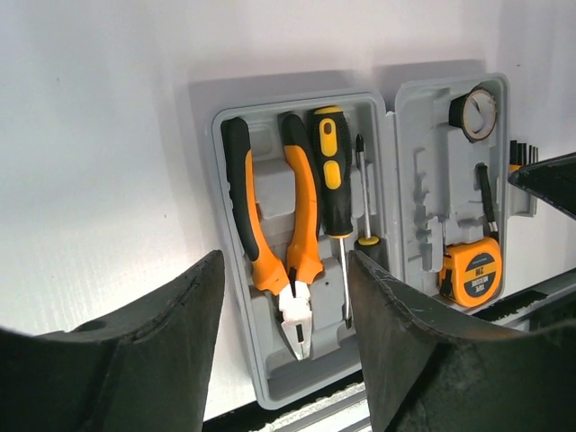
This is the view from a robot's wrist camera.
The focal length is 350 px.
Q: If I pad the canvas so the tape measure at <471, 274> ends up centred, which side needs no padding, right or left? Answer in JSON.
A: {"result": "left"}
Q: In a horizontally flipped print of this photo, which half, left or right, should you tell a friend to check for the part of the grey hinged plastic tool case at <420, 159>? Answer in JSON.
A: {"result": "left"}
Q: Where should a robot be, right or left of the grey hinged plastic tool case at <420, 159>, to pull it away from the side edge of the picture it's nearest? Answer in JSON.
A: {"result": "left"}
